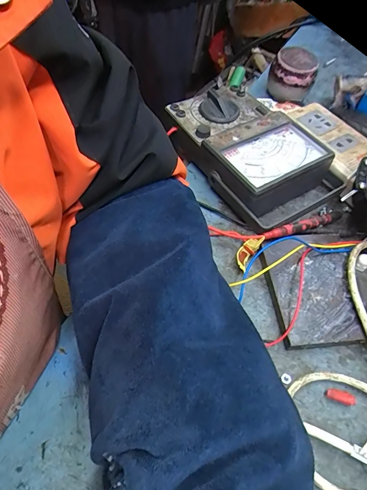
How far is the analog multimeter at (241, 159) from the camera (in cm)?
37.1
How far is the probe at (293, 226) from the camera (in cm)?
33.2
